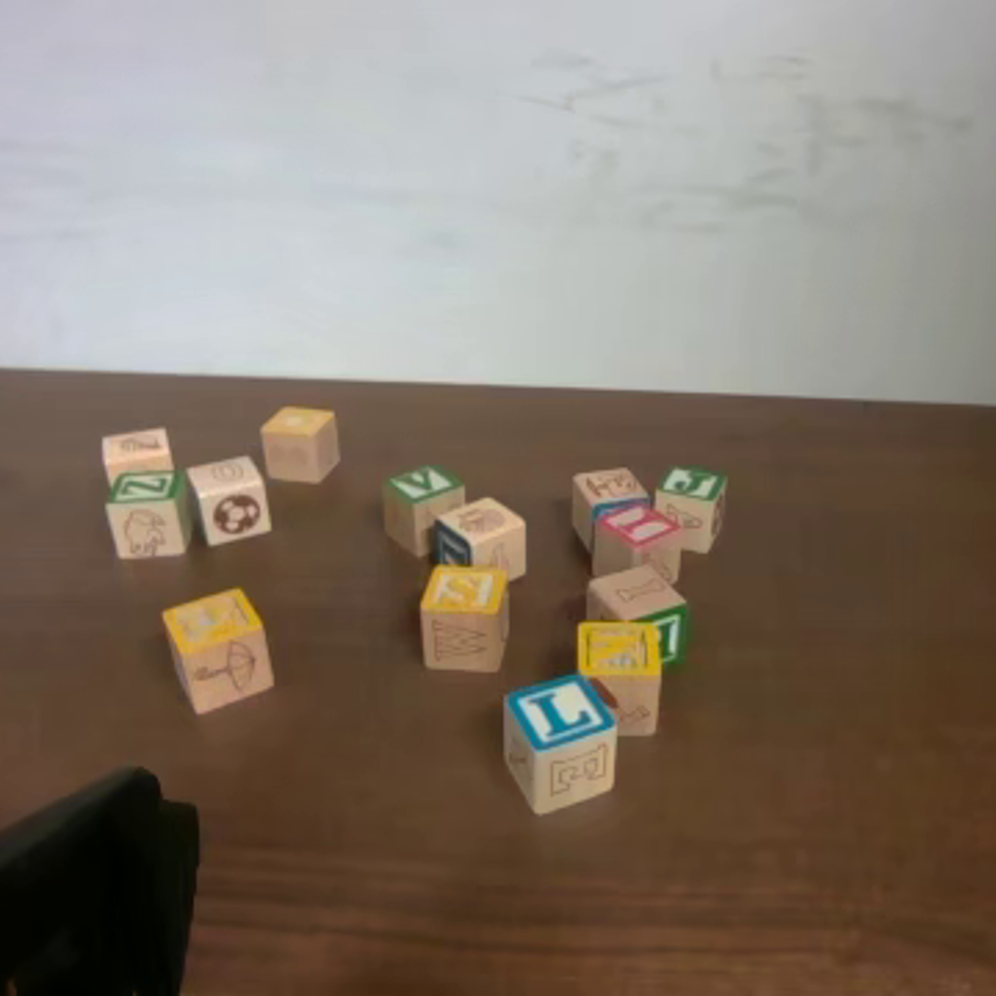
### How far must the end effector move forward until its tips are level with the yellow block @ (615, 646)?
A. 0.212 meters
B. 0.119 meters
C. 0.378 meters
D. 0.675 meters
A. 0.212 meters

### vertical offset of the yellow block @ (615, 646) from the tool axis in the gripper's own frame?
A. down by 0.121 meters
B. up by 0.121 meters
A. down by 0.121 meters

